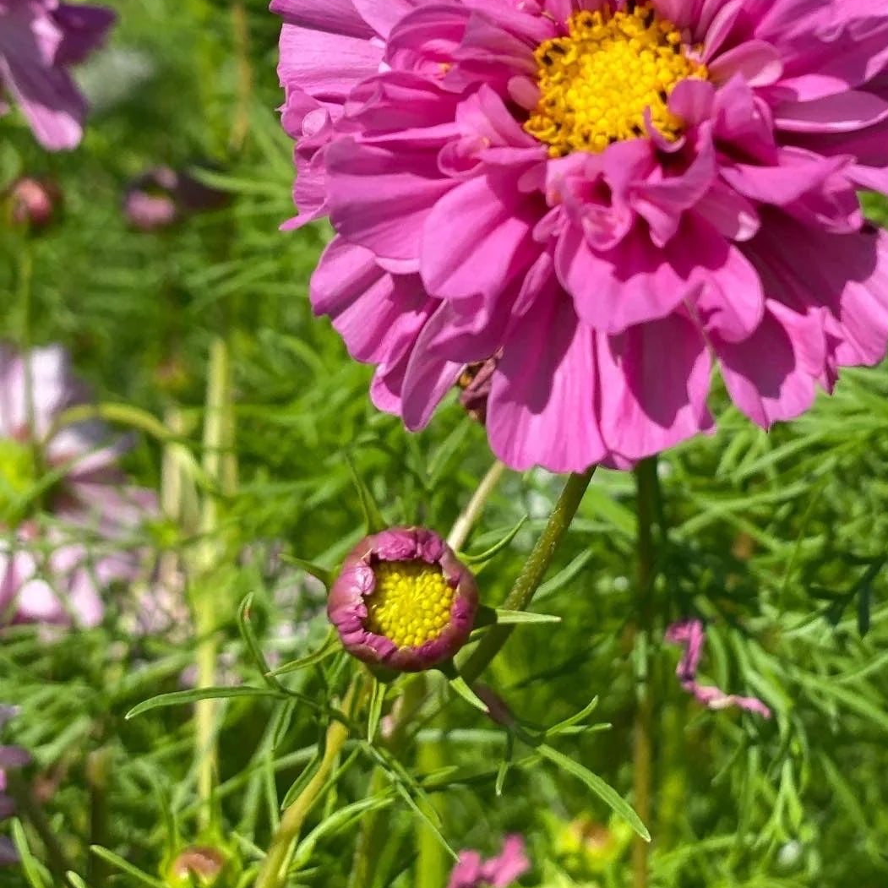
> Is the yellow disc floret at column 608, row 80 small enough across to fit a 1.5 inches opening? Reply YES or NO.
YES
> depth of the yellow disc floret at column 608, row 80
It's roughly 8.8 inches from the lens.
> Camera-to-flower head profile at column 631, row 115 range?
The flower head profile at column 631, row 115 sits about 8.7 inches away.
